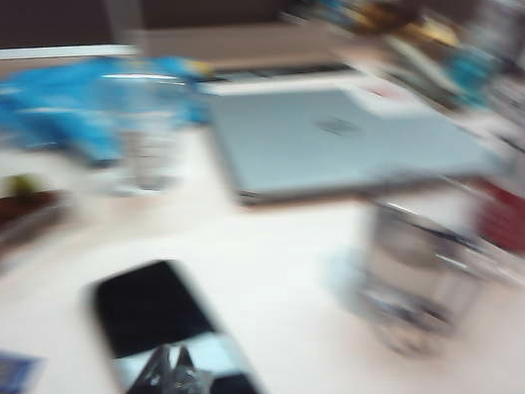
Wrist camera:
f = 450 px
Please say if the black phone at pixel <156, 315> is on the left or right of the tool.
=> Left.
